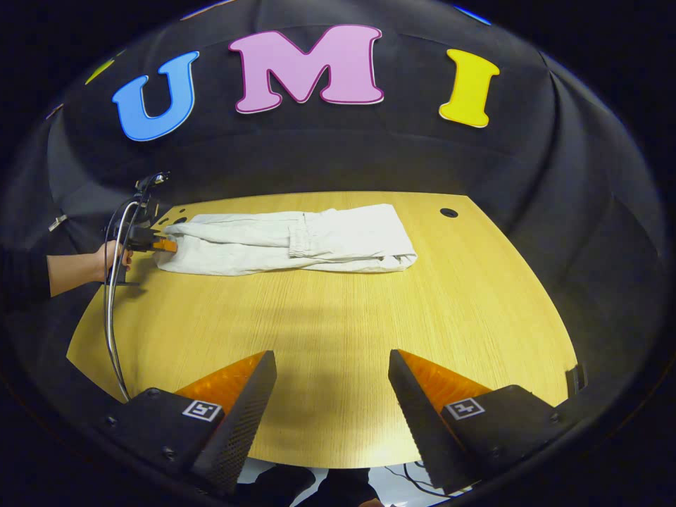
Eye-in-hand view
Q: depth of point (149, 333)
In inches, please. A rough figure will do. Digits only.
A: 12
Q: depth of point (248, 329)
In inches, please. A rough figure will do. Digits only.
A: 14
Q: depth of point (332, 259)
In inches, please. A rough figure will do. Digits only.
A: 18
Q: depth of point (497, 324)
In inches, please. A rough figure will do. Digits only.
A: 13
